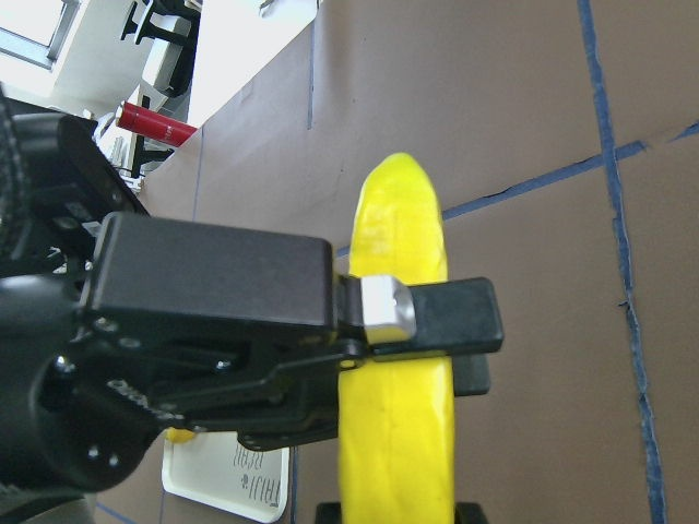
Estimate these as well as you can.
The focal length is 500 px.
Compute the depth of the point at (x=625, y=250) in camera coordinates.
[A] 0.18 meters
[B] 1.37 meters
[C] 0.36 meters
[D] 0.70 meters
[C] 0.36 meters
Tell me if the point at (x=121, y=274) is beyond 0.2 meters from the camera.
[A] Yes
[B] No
[B] No
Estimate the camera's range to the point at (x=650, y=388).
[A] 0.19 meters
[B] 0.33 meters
[B] 0.33 meters
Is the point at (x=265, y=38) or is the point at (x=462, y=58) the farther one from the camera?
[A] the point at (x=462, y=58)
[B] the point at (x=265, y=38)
[B] the point at (x=265, y=38)
